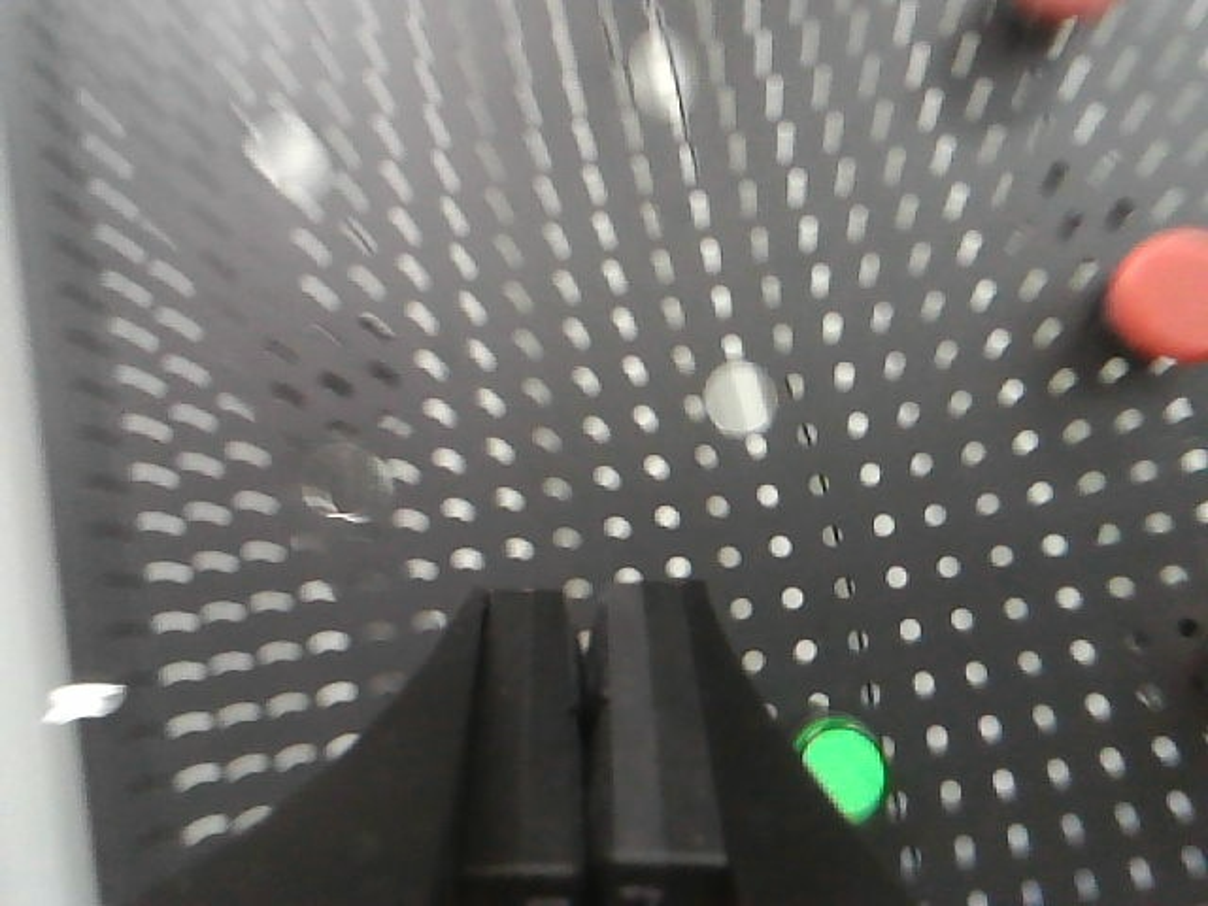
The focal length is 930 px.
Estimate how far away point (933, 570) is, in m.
0.272
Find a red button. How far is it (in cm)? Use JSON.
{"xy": [1161, 297], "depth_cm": 26.0}
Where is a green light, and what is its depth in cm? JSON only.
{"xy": [842, 769], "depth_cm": 26.0}
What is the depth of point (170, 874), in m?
0.273
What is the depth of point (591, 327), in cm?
28.7
